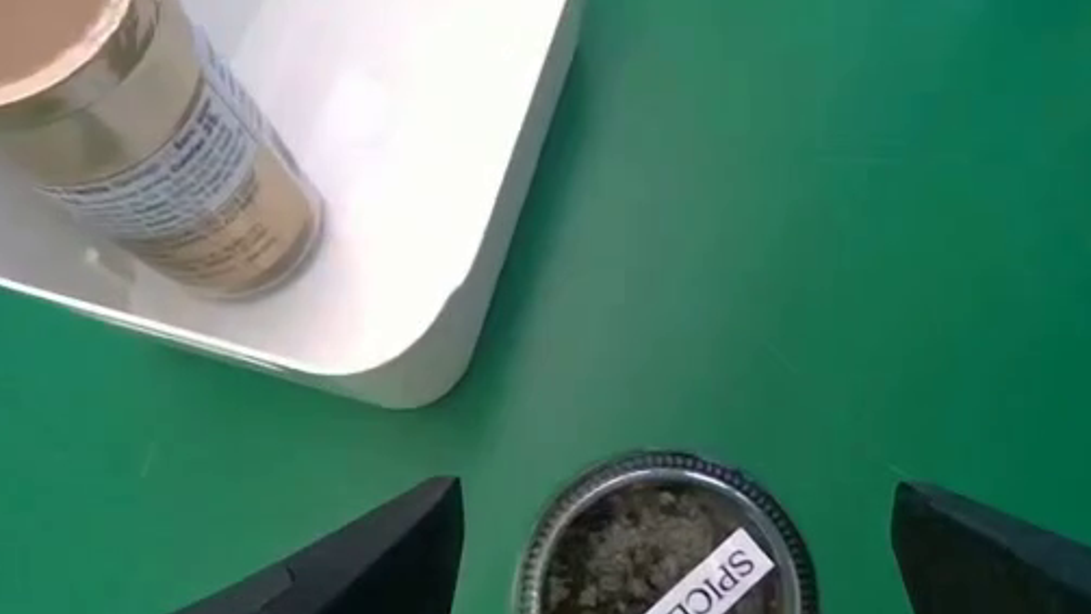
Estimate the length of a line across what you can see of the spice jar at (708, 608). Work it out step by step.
Actual size ≈ 5.6 cm
Opposite edges: (517, 608), (818, 608)
Size in pixels = 818 - 517 = 301 px
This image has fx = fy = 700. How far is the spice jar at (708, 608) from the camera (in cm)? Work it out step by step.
Distance from the camera = focal length * actual size / size in pixels = 700 * 5.6 / 301 = 13.0 cm
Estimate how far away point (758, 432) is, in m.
0.25
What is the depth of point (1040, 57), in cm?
28.7
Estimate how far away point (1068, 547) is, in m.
0.08
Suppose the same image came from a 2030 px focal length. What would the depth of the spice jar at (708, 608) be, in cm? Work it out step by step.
Distance from the camera = focal length * actual size / size in pixels = 2030 * 5.6 / 301 = 37.8 cm
